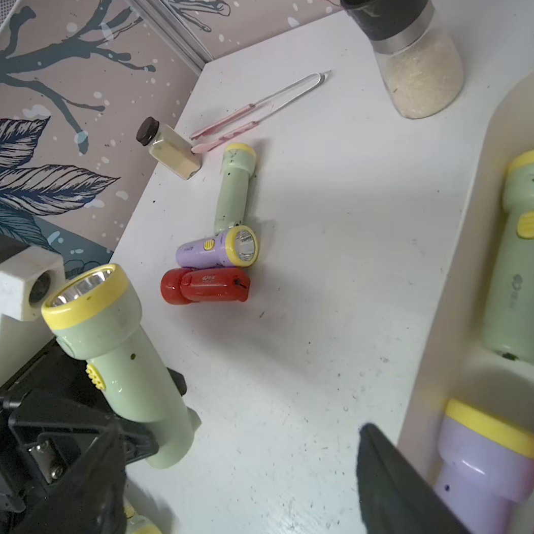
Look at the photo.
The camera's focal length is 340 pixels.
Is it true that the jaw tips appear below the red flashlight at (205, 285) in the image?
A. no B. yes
B
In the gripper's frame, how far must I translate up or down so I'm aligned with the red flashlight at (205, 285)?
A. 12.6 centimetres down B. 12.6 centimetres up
A
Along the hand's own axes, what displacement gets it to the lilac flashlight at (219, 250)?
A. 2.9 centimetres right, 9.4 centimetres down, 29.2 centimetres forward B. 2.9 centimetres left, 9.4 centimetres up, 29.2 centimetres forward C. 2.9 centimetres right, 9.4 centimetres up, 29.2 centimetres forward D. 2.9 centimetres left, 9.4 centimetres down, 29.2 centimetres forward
D
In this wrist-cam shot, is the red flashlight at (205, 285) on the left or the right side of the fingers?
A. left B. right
A
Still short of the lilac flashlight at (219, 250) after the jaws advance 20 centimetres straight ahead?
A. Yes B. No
A
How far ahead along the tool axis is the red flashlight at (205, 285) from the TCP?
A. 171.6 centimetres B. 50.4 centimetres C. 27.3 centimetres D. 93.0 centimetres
C
